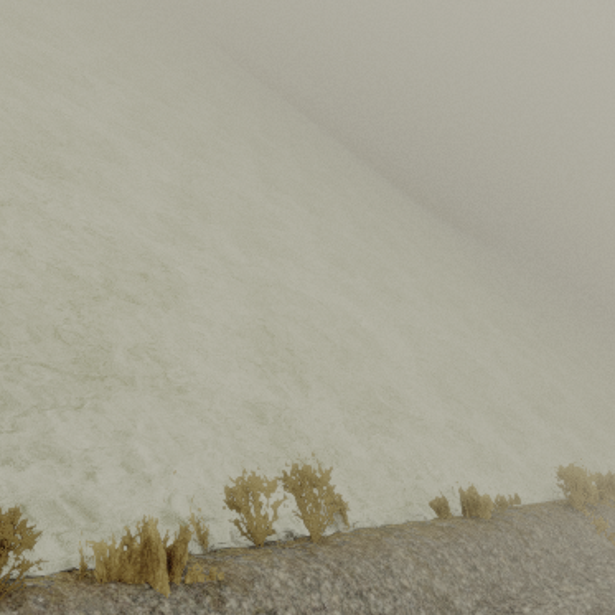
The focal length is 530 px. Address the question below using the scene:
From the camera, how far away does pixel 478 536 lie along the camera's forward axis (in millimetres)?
6918

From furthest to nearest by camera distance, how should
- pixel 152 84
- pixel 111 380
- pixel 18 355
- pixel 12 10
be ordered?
pixel 152 84, pixel 12 10, pixel 111 380, pixel 18 355

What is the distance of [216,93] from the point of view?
3211 centimetres

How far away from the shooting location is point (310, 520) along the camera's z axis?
5.61 meters

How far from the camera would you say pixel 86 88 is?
1614cm

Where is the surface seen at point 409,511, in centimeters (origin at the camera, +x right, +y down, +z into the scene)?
(152, 297, 822)

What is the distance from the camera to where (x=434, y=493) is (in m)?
8.99

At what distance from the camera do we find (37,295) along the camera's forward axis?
7.24m

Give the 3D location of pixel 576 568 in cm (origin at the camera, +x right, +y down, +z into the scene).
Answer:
(369, 352, 771)

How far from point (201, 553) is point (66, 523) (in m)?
1.27

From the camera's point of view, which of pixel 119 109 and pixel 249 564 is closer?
pixel 249 564

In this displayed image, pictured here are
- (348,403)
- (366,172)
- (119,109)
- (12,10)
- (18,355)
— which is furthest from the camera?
(366,172)

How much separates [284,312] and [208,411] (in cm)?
423

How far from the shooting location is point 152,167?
45.6ft

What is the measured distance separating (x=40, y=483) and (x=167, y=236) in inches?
262

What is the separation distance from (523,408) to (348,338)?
6415mm

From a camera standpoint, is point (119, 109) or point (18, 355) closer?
point (18, 355)

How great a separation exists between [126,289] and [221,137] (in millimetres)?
14947

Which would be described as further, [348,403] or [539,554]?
[348,403]

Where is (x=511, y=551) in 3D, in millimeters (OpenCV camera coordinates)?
(2571, 3012, 7035)

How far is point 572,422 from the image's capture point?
17.1m

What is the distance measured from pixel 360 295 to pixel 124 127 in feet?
28.1

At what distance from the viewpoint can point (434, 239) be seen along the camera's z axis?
33.6m
